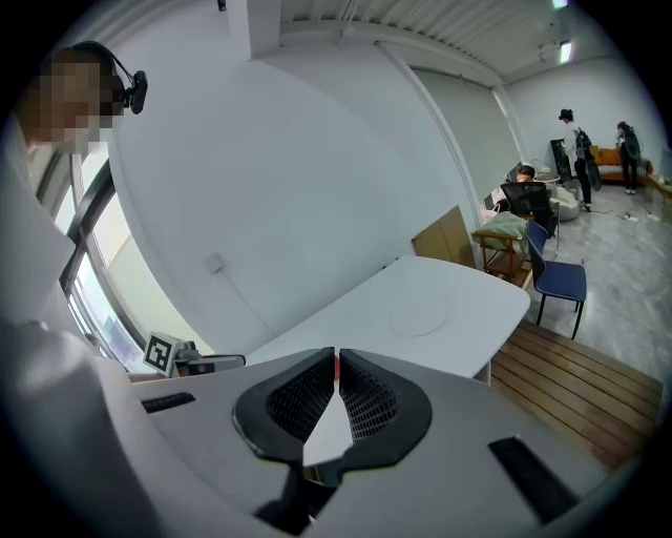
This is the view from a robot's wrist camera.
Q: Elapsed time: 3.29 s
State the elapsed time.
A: The elapsed time is 3.29 s.
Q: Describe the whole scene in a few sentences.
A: A wide fisheye view shows a bright room with white walls, a white table and a black two-fingered gripper in the foreground. A person wearing a headset is close by on the left next to some windows, and several chairs stand to the right of the table. More people are in the background, where the floor is grey and there is an orange piece of furniture.
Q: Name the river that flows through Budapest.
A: The Danube
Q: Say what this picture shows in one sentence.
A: It shows a black gripper in front of a white table in a white-walled room with chairs and several people.
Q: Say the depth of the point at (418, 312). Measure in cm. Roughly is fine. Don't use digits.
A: Forty-three centimetres
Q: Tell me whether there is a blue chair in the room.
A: Yes, there is a blue chair on the right side of the room.
